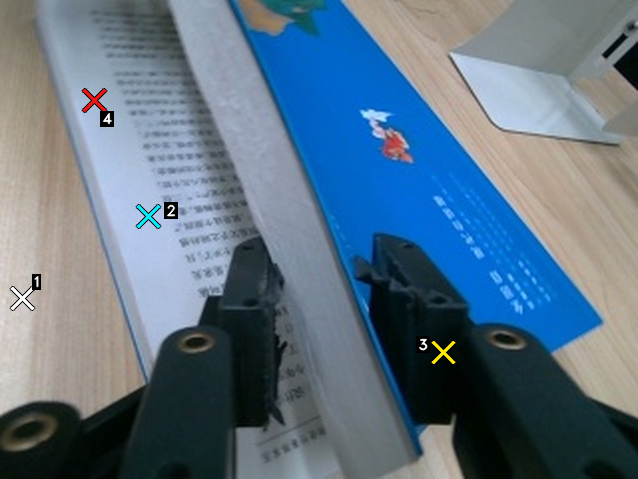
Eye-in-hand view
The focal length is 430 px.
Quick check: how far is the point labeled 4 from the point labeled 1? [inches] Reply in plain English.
3.5 inches
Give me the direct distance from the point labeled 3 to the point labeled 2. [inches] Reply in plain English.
About 4.7 inches.
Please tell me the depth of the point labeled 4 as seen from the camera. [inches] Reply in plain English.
I'd say 6.9 inches.
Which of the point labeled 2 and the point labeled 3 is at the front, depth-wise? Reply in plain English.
That would be the point labeled 3.
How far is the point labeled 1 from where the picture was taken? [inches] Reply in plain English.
It's 5.1 inches away.
